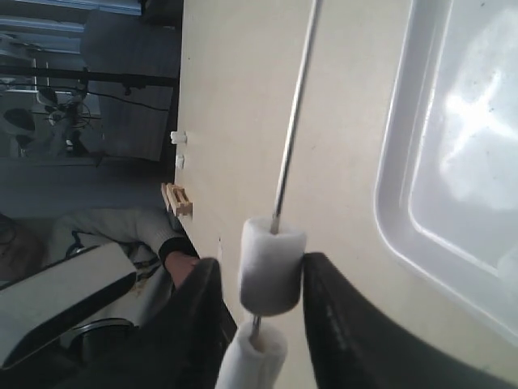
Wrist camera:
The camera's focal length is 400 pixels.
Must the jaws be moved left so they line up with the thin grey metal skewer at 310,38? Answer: No.
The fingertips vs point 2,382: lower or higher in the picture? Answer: The fingertips are higher in the picture.
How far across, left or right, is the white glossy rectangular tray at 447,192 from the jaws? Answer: Maybe 8.6cm right.
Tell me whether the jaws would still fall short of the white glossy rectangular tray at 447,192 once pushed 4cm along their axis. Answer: Yes.
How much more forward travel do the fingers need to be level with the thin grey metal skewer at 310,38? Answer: 23.3cm along the approach axis.
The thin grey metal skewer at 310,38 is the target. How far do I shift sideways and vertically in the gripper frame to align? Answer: Shift 4.2cm right and 6.6cm up.
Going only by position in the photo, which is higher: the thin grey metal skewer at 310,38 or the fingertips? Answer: The thin grey metal skewer at 310,38 is higher in the photo.
